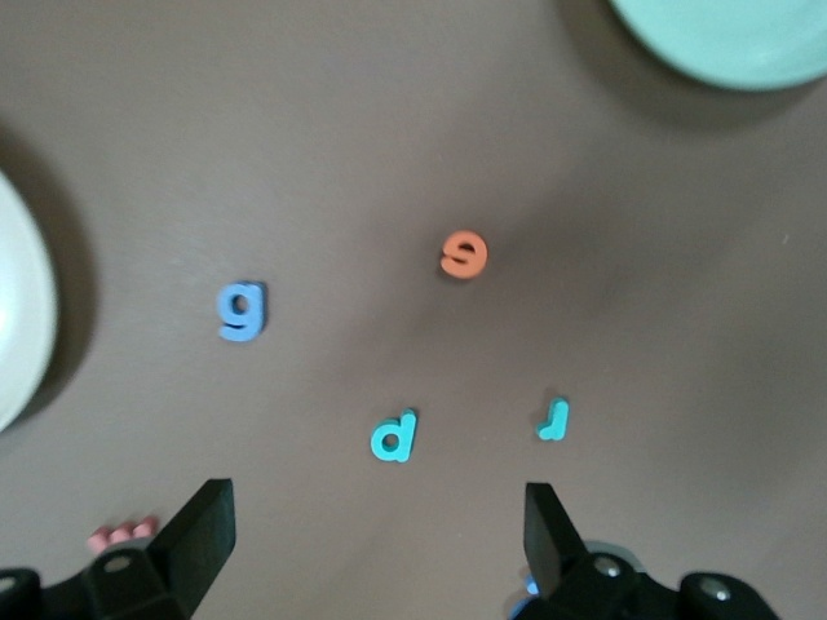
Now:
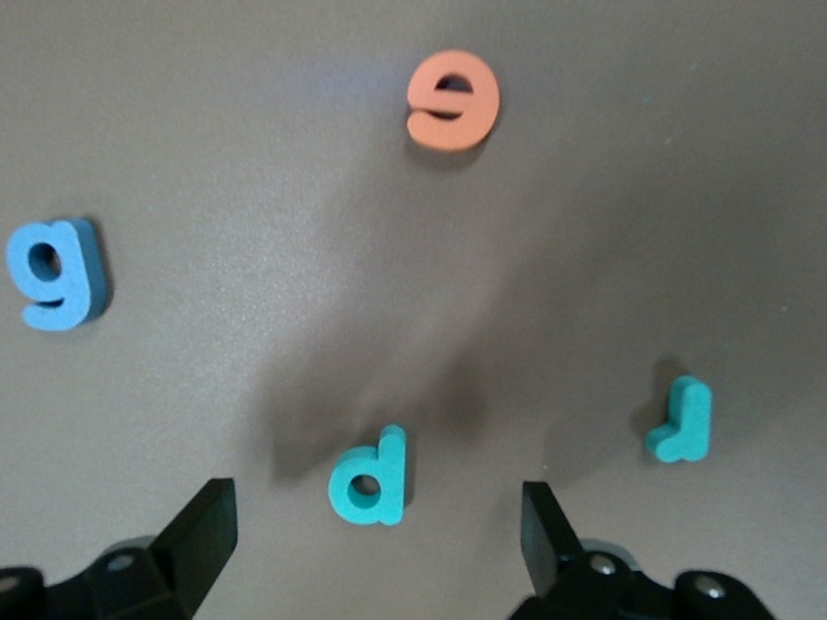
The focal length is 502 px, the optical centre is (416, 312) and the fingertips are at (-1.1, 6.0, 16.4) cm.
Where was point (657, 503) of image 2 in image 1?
[537, 461]
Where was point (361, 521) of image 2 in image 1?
[386, 459]
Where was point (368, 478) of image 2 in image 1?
[394, 436]
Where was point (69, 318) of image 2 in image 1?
[245, 335]
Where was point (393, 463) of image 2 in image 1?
[408, 428]
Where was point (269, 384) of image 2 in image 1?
[345, 379]
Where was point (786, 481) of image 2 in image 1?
[600, 453]
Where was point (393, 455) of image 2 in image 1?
[408, 424]
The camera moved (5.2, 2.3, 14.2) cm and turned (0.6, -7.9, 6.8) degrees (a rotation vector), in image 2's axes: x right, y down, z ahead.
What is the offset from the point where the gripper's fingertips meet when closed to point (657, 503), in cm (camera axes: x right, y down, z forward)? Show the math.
Same point in image 1: (537, 461)
Lens distortion: small
Corrected for the turn = (537, 461) rotated by (-0.6, 7.9, -6.8) degrees = (632, 453)
Parallax in y = 453 − 503 = -50 px
Pixels from centre = 453 − 312 = 141 px
Depth = (focal length × move down − pixels from centre × move ahead) ÷ parallax = (502 × 2.3 − 141 × 14.2) ÷ (-50) = (1154.6 − 2002.2) ÷ (-50) = -847.6 ÷ (-50) = 17.0 cm
Right of the camera = (x − centre x) × depth ÷ focal length = (657 − 416) × 17.0 ÷ 502 = 8.2 cm
Down from the camera = (y − centre y) × depth ÷ focal length = (503 − 312) × 17.0 ÷ 502 = 6.5 cm
Offset = (right, down, depth) − fingertips = (8.2, 6.5, 17.0) − (-1.1, 6.0, 16.4) = (9.3, 0.5, 0.6) cm
Between the fingers? no
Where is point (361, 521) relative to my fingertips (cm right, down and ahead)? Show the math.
Same point in image 1: (386, 459)
Lens distortion: small
Corrected for the turn = (386, 459) rotated by (-0.6, 7.9, -6.8) degrees = (473, 464)
Parallax in x = 473 − 361 = 112 px
Pixels from centre = 473 − 416 = 57 px
Depth = (focal length × move right − pixels from centre × move ahead) ÷ parallax = (502 × 5.2 − 57 × 14.2) ÷ 112 = (2610.4 − 809.4) ÷ 112 = 1801 ÷ 112 = 16.1 cm
Right of the camera = (x − centre x) × depth ÷ focal length = (361 − 416) × 16.1 ÷ 502 = -1.8 cm
Down from the camera = (y − centre y) × depth ÷ focal length = (521 − 312) × 16.1 ÷ 502 = 6.7 cm
Offset = (right, down, depth) − fingertips = (-1.8, 6.7, 16.1) − (-1.1, 6.0, 16.4) = (-0.7, 0.7, -0.3) cm
Between the fingers? yes
